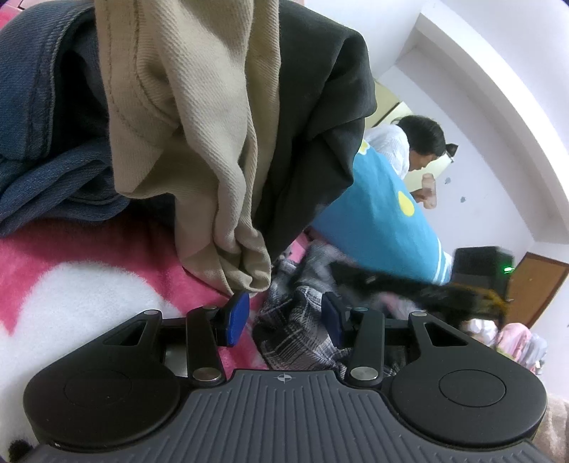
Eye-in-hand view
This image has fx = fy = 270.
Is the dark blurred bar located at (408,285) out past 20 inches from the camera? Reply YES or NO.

NO

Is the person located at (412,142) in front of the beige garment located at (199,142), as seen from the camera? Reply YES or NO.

NO

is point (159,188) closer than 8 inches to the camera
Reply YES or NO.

YES

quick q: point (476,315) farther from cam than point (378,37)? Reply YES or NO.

NO

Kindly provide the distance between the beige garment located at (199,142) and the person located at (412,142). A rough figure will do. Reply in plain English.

The estimated distance from the person located at (412,142) to the beige garment located at (199,142) is 42 inches.

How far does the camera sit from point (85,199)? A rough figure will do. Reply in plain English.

From the look of it, point (85,199) is 3 inches from the camera.

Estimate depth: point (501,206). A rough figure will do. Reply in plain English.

In camera coordinates, point (501,206) has a depth of 87 inches.

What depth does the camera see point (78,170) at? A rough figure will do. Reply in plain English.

Point (78,170) sits 3 inches from the camera.

